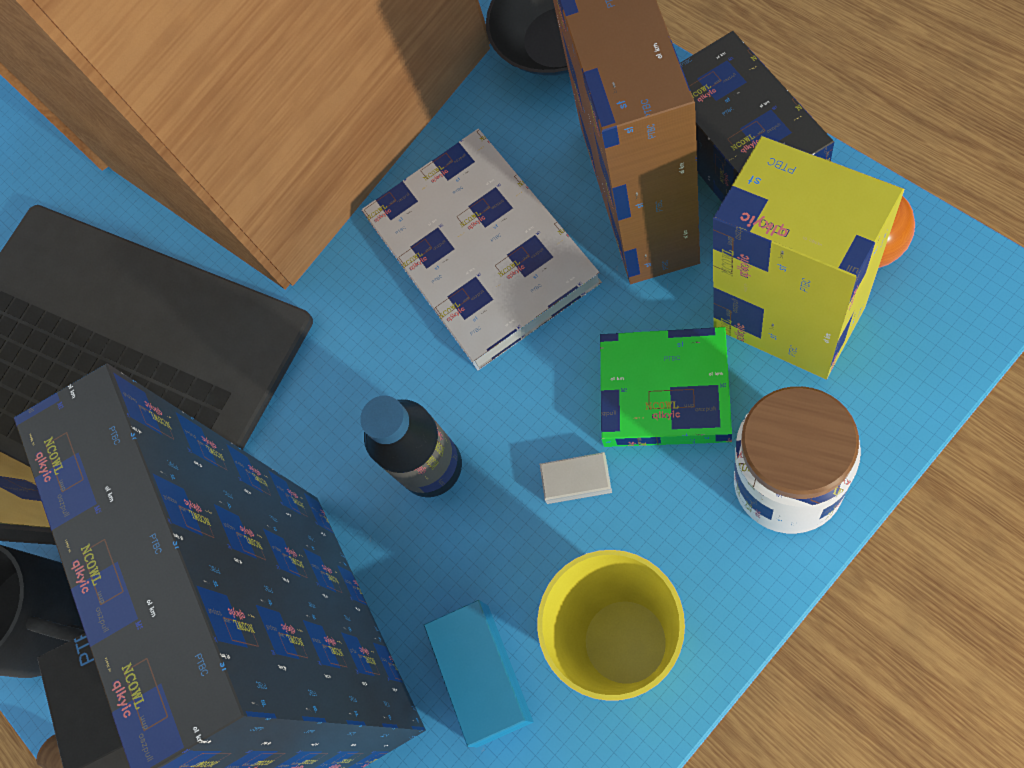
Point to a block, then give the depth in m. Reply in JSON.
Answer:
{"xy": [575, 478], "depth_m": 0.714}

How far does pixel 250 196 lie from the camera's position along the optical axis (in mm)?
735

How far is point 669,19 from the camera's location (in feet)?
5.615

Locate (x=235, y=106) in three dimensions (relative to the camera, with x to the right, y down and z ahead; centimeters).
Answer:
(-19.2, -19.2, 67.5)

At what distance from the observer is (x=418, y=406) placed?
0.679 metres

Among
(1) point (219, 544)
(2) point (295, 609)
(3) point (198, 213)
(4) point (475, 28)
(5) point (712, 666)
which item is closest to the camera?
(1) point (219, 544)

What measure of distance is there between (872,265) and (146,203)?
63.9cm

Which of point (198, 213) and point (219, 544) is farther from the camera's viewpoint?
point (198, 213)

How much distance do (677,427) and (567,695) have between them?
20.4 cm

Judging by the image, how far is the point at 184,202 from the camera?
0.777 m

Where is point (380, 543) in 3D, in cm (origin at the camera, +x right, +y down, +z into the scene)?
(-10.0, 12.1, 74.1)

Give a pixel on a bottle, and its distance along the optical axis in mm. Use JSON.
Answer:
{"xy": [410, 445], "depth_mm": 661}

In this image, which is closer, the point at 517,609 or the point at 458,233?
the point at 517,609

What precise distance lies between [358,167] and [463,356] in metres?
0.189

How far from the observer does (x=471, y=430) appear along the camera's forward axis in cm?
75.9

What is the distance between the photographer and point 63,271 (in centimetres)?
87.6

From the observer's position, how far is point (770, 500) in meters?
0.613

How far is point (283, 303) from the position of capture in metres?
0.819

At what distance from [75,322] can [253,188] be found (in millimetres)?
242
